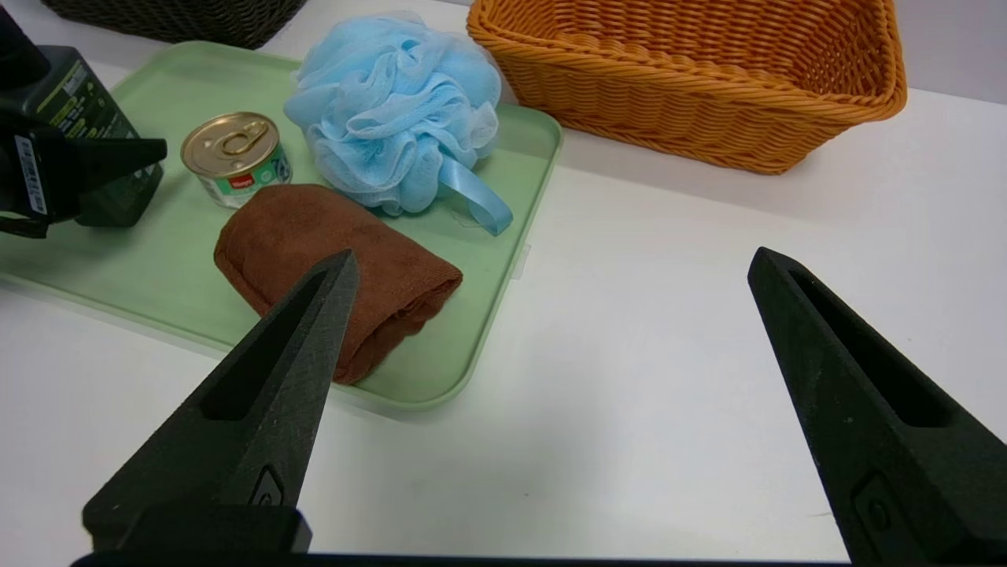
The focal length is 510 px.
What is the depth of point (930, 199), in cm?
38.0
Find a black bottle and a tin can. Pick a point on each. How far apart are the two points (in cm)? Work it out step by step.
Black bottle: pixel (79, 103), depth: about 30.7 cm
Tin can: pixel (235, 153), depth: about 34.6 cm
Gap in the image plane: about 7.7 cm
Depth gap = 34.6 - 30.7 = 3.9 cm
Distance = sqrt(gap in the image plane^2 + depth gap^2) = sqrt(7.7^2 + 3.9^2) = 8.6 cm
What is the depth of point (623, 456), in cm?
27.1
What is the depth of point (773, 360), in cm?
30.4
